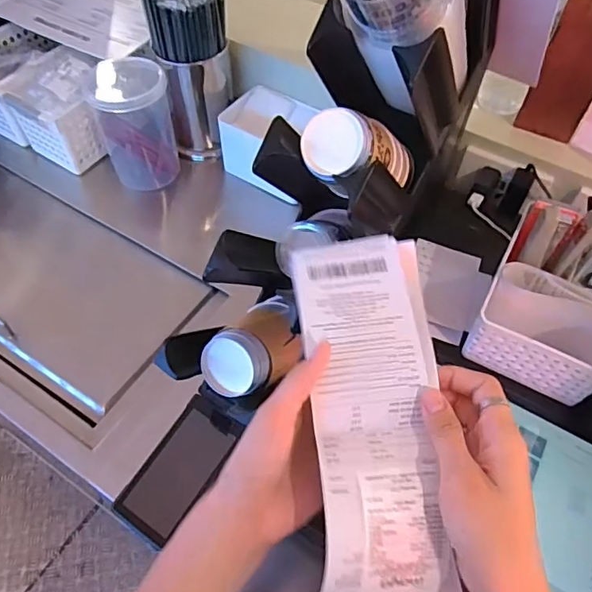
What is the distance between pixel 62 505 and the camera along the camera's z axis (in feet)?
4.335

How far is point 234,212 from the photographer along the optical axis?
1132 millimetres

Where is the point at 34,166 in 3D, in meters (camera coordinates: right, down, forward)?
(-0.446, -0.220, 0.870)

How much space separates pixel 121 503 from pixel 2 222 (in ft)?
2.104

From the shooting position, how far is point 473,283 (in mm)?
605

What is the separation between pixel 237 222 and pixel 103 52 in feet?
1.444

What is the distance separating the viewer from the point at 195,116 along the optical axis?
84.1 centimetres

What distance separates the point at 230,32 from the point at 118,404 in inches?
27.46

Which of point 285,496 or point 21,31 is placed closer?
point 285,496

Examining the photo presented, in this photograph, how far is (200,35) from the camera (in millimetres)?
725

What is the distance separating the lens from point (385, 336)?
1.171 ft

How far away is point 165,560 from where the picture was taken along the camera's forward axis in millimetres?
319

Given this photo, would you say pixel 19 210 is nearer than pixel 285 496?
No

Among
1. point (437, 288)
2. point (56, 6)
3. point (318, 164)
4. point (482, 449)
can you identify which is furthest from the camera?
point (56, 6)

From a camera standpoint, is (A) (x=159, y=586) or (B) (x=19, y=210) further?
(B) (x=19, y=210)

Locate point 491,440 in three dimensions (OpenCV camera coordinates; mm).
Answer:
(118, 88, 307)

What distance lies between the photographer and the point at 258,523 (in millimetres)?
320

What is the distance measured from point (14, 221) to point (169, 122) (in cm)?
38.7

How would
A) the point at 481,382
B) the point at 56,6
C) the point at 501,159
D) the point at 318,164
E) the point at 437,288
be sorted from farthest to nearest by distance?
1. the point at 56,6
2. the point at 501,159
3. the point at 437,288
4. the point at 318,164
5. the point at 481,382

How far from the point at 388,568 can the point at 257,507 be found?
0.087 m

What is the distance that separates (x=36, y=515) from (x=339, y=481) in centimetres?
131.0

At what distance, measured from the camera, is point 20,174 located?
866 millimetres

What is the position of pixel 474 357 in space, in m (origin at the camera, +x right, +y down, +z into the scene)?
(0.187, 0.065, 0.534)
